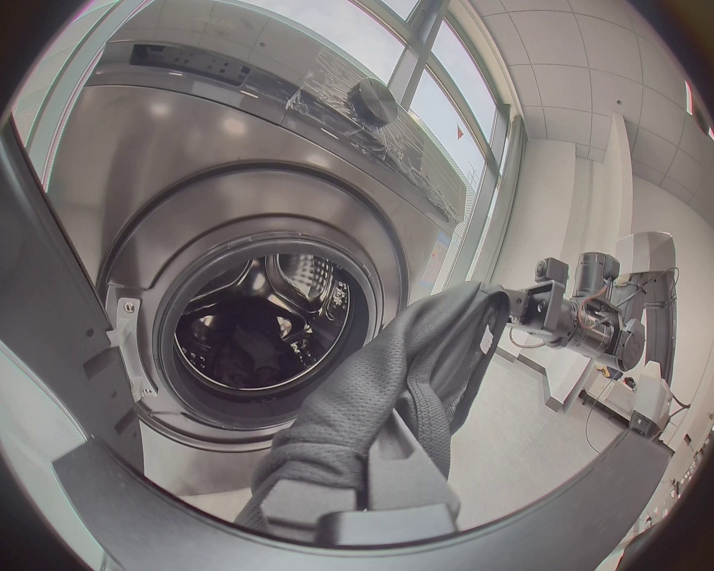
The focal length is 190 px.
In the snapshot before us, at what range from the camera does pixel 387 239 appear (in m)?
0.269

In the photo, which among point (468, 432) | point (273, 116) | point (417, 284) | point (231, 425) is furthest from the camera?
point (468, 432)

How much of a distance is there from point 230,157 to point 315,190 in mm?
87

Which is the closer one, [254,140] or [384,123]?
[254,140]

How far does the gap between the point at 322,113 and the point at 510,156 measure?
254.0 centimetres

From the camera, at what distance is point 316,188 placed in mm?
184

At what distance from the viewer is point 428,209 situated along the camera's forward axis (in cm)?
29.0

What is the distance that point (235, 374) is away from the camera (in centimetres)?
30.7

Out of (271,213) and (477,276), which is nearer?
(271,213)

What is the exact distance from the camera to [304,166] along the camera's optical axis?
0.539 feet

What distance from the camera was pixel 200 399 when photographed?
7.61 inches

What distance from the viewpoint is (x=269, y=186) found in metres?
0.158

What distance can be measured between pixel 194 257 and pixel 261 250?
63 millimetres

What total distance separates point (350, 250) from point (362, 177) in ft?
0.295

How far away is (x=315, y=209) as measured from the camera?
19.6cm

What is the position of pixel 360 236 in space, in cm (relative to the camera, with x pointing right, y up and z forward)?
(0.5, 6.3, 24.6)

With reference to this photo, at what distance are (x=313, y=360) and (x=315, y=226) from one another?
306mm

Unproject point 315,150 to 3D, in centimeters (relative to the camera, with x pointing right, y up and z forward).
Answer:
(-3.9, 13.0, 16.1)

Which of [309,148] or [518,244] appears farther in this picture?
[518,244]

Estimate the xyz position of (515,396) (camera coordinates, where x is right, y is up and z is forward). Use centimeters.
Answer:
(122.7, -86.0, 108.9)

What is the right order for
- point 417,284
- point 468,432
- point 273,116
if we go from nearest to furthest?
point 273,116 → point 417,284 → point 468,432

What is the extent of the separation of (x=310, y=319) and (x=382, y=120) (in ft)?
1.767

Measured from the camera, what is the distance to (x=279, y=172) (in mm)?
156
